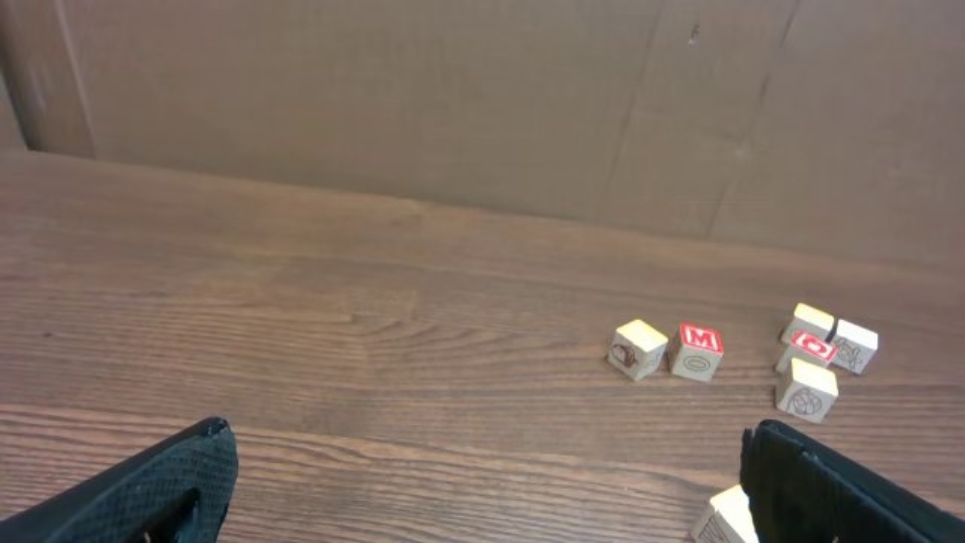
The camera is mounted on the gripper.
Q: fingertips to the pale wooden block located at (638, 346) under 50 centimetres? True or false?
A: True.
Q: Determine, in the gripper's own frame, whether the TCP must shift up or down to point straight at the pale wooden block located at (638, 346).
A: Down.
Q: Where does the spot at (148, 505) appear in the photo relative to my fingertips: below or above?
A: Below.
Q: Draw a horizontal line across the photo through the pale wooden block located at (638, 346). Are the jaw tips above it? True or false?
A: False.
